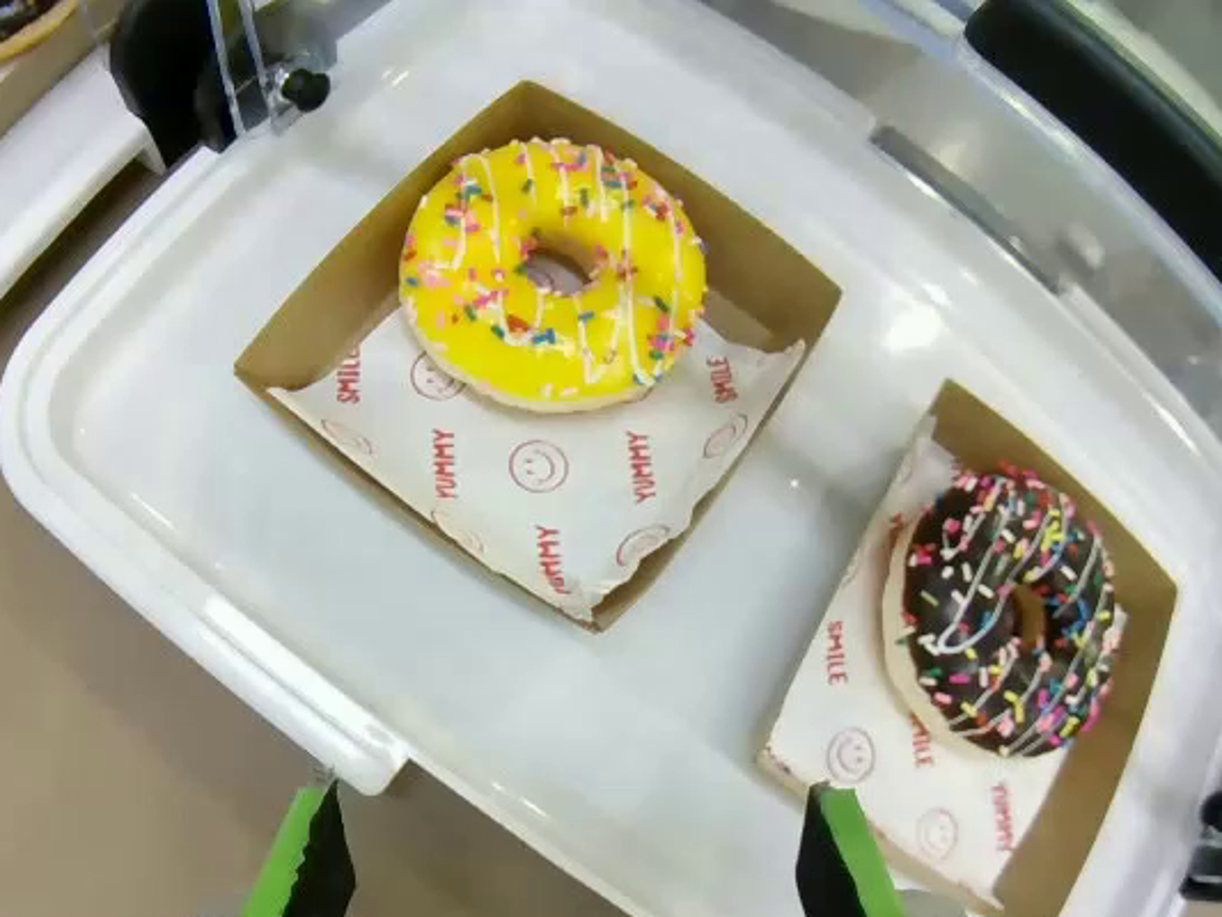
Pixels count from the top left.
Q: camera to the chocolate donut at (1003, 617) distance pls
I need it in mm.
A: 224
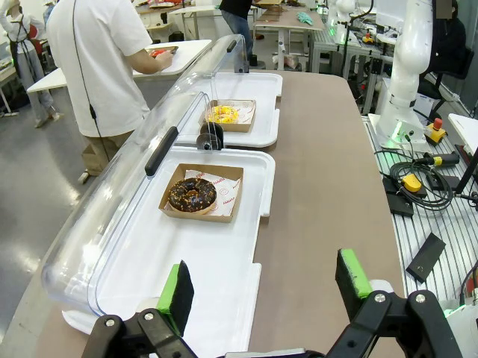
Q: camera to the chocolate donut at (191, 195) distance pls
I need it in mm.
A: 511
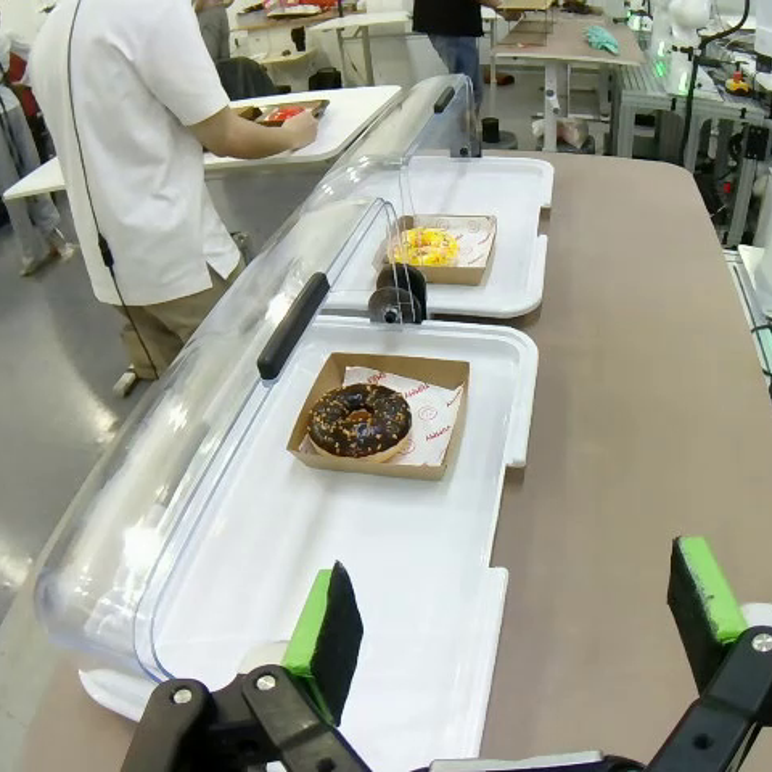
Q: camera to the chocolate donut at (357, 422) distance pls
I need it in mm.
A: 511
